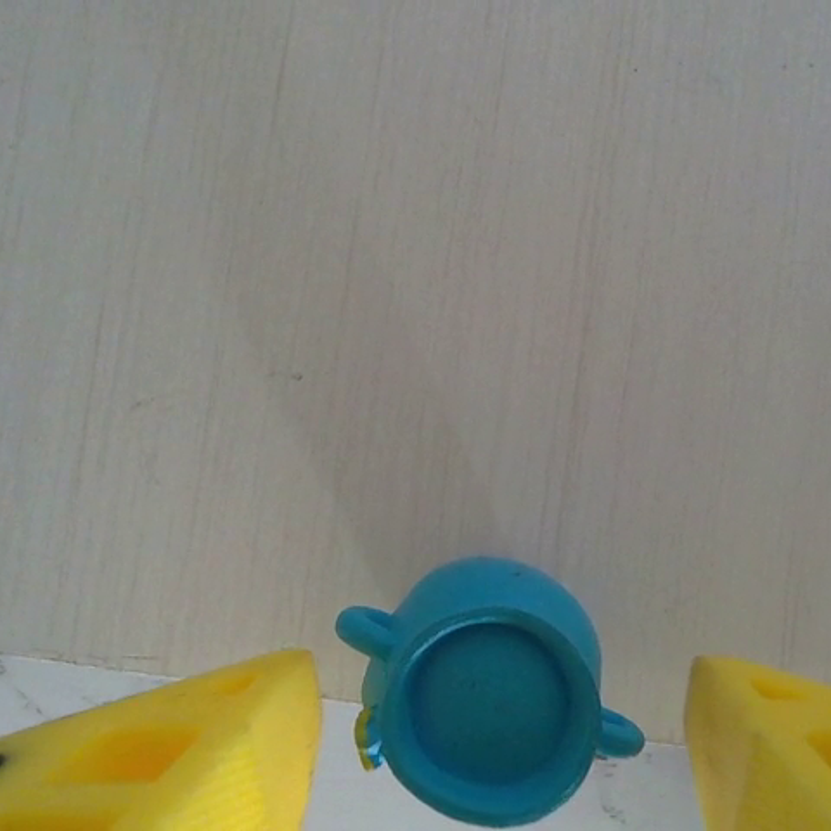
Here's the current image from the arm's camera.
From the end effector fingertips to the small blue plastic figurine located at (485, 717) it is 2.3 centimetres.
